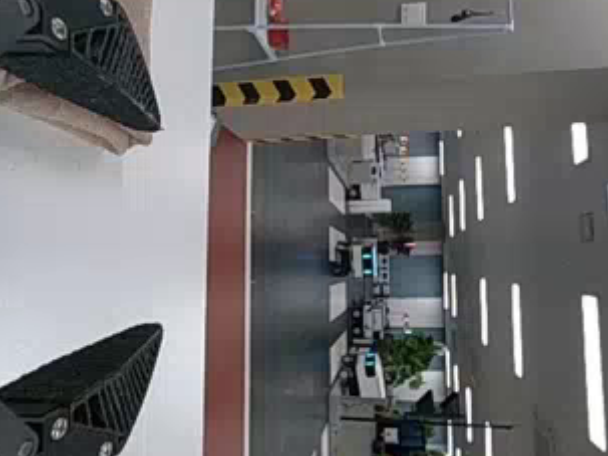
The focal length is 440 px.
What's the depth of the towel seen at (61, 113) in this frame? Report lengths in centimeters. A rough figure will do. It's about 31 centimeters away.
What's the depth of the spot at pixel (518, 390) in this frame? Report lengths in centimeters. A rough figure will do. It's about 595 centimeters away.
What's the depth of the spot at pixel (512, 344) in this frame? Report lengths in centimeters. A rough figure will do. It's about 626 centimeters away.
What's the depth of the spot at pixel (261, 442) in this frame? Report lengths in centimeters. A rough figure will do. It's about 345 centimeters away.
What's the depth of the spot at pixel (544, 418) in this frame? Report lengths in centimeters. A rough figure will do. It's about 487 centimeters away.
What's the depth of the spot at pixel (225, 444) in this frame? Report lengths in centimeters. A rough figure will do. It's about 283 centimeters away.
